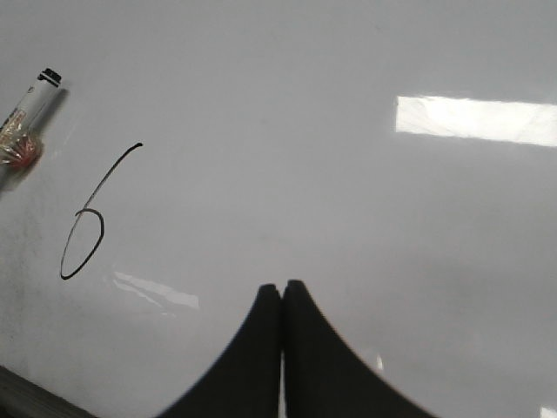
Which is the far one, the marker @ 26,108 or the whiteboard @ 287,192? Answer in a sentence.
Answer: For the marker @ 26,108 versus the whiteboard @ 287,192, the deeper object is the marker.
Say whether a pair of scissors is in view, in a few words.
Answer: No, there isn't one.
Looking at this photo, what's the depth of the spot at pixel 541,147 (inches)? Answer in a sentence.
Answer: The spot at pixel 541,147 is at a depth of 8.6 in.
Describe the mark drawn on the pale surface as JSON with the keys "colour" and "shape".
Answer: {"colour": "black", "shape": "slanted stroke with a loop at the bottom, like a 6"}
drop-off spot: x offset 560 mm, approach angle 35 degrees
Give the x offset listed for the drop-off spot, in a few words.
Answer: 560 mm
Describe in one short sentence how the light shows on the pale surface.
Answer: The surface is a dull grey with bright, glossy reflections, including a white patch at the upper right.
